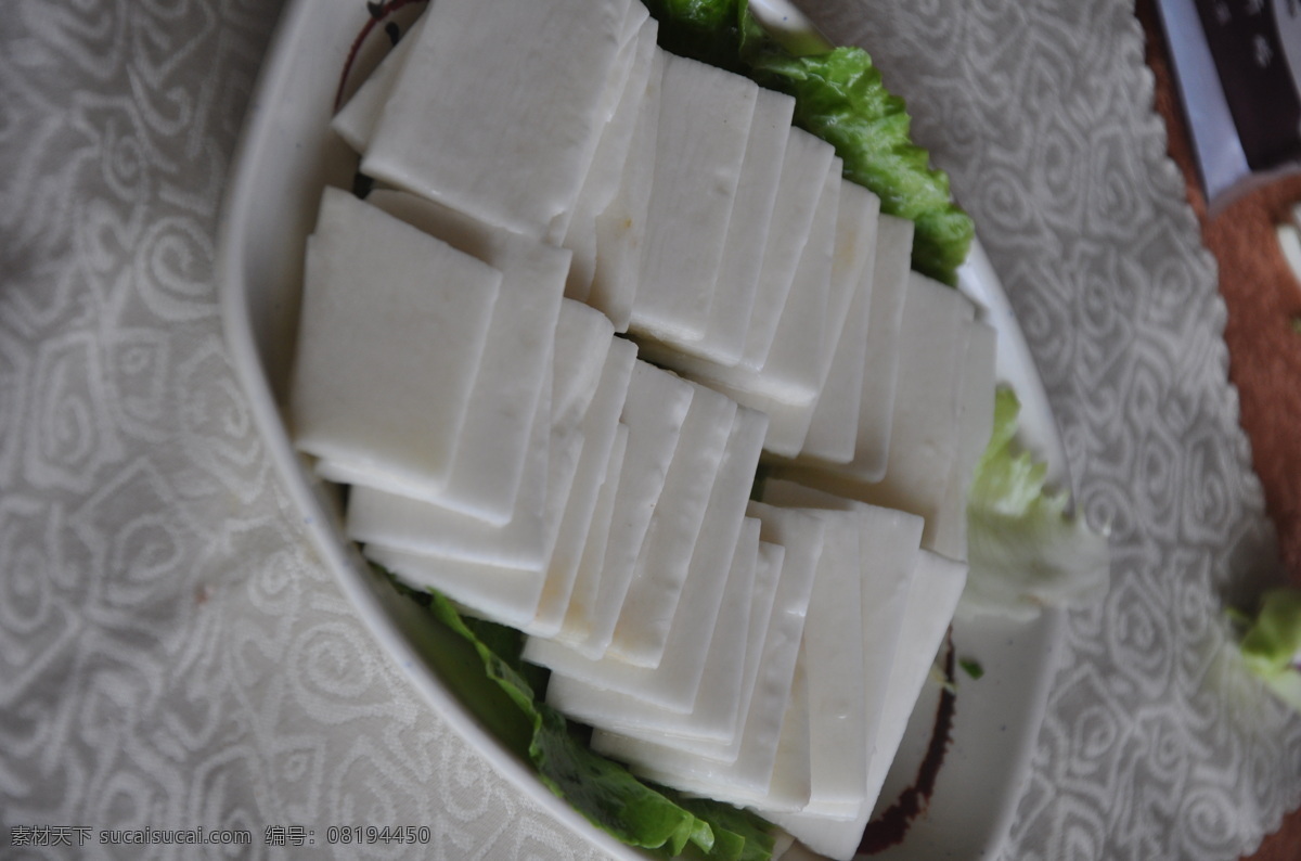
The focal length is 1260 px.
Can you tell me whether the spot at pixel (x=228, y=740) or the green lettuce leaf at (x=1027, y=534) is closer to the camera? -> the spot at pixel (x=228, y=740)
50 centimetres: is the spot at pixel (x=873, y=419) farther than that from the camera? -> no
Is the spot at pixel (x=549, y=405) in excess of 10 centimetres from the lens? -> yes
Where along the depth axis is the spot at pixel (x=388, y=270), counting from the camera? -> 18 centimetres
what's the real distance the green lettuce leaf at (x=1027, y=534) to the spot at pixel (x=873, y=419) -> 6 centimetres
How much is the distance from the spot at pixel (x=228, y=740) to the spot at pixel (x=388, y=270)? -> 8 centimetres
